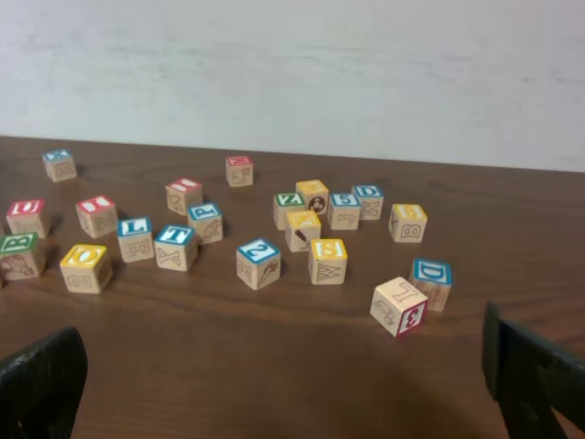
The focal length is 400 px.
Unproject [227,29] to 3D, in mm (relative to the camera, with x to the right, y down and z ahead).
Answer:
(-89, -257, 530)

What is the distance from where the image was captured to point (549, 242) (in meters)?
0.442

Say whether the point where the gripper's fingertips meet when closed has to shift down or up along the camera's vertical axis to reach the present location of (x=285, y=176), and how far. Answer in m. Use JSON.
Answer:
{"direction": "up", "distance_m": 0.094}

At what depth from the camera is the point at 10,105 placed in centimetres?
60.0

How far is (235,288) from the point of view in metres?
0.353

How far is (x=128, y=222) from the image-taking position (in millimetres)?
375

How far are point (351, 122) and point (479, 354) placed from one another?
14.95 inches

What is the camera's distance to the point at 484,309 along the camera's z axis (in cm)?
34.9

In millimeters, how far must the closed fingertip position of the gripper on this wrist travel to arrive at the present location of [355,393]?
200

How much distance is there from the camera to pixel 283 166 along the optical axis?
22.70 inches

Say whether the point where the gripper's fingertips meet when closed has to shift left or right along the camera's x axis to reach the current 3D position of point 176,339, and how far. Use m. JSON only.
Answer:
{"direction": "left", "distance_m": 0.087}

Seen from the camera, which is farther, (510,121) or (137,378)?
(510,121)

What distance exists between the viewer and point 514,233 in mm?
453

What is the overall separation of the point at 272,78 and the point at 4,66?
401 mm

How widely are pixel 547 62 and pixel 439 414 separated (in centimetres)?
50.0

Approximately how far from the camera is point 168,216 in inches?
17.67

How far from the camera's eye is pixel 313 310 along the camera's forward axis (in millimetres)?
335

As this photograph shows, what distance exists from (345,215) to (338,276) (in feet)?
0.310

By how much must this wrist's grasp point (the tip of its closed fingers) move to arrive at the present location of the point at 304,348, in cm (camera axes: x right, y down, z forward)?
(1.1, 6.3, 20.6)

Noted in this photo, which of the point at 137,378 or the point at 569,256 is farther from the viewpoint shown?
the point at 569,256

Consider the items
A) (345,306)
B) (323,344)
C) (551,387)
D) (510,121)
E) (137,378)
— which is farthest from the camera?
(510,121)

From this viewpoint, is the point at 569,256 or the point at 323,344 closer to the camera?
the point at 323,344

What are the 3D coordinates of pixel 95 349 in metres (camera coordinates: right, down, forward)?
(-0.147, 0.097, 0.289)

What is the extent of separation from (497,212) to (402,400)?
31.4 cm

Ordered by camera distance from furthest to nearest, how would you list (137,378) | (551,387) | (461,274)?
(461,274) → (137,378) → (551,387)

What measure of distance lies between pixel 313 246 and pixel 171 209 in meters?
0.188

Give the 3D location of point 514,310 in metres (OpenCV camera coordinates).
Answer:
(0.194, 0.079, 0.349)
